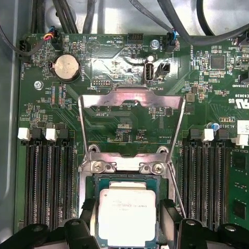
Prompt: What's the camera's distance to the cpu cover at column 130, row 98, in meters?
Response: 0.166 meters.

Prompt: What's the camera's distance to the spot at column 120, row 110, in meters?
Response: 0.167 meters.

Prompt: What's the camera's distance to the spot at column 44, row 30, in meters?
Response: 0.185 meters.

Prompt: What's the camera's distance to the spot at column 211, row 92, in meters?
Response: 0.169 meters.

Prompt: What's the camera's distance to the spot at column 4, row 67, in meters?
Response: 0.149 meters.

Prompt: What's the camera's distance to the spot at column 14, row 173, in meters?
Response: 0.160 meters.

